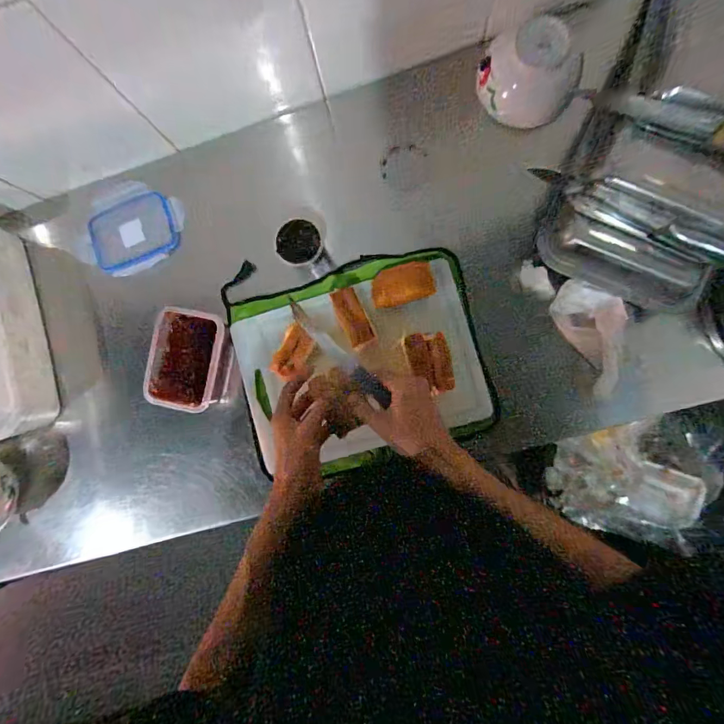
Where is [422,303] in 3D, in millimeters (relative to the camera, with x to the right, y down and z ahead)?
(88, -86, 601)

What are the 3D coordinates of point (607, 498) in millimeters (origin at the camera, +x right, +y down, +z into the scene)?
(553, 308, 949)

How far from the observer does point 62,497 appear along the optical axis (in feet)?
2.321

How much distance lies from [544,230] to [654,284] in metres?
0.149

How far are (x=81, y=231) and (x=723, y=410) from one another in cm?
119.8

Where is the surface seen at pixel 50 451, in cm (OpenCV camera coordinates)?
(-53.9, 15.5, 70.0)

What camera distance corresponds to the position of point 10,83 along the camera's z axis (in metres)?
0.565

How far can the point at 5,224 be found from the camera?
0.658m

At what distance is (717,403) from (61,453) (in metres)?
1.197

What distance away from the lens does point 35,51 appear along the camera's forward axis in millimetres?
560

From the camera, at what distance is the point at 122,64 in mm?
722

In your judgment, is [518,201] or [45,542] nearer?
[518,201]

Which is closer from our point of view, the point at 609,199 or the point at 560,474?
the point at 609,199

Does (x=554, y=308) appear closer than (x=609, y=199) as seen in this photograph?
No

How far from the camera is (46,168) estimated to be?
64.2cm

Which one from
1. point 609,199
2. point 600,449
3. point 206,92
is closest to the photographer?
point 609,199

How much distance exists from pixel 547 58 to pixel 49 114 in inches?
28.33

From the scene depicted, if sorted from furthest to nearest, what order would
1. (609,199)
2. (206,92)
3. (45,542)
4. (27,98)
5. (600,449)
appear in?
(600,449) > (206,92) > (45,542) > (27,98) > (609,199)

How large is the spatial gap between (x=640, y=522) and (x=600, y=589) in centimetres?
62.1

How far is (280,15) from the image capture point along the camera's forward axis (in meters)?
0.743

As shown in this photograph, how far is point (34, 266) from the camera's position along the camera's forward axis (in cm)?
68.6

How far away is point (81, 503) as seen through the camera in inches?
27.87

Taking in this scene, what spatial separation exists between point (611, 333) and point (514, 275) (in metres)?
0.151
